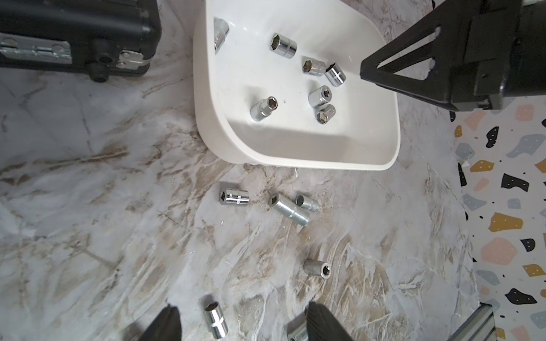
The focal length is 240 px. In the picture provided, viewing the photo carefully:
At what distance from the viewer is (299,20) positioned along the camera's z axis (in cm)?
27.5

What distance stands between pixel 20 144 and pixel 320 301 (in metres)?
0.310

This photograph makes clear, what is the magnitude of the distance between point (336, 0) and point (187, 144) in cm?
20.4

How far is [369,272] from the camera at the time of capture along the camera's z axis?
1.155 ft

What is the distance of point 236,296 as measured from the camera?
0.224 m

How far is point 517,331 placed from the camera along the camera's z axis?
57.9 centimetres

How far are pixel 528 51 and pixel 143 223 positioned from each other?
0.947 ft

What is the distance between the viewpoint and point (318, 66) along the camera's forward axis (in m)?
0.321

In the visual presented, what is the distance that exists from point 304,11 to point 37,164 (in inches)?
10.58

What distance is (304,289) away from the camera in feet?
0.905

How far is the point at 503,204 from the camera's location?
1.936 feet

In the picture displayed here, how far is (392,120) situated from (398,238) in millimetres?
193

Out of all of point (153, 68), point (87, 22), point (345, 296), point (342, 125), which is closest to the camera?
point (87, 22)

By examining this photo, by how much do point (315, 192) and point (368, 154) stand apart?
81 millimetres

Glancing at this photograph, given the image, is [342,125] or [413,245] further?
[413,245]

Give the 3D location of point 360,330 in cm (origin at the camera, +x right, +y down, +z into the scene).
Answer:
(11.1, 19.5, 32.5)

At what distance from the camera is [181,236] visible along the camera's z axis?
0.656 ft

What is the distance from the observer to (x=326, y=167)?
22.1 cm

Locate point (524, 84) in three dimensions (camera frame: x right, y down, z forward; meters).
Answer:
(0.167, -0.054, 0.188)

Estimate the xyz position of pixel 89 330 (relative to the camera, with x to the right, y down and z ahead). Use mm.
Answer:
(-128, 105, 152)

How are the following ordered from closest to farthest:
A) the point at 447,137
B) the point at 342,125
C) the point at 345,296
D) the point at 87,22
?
the point at 87,22
the point at 345,296
the point at 342,125
the point at 447,137

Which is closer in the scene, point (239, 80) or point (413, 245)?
point (239, 80)
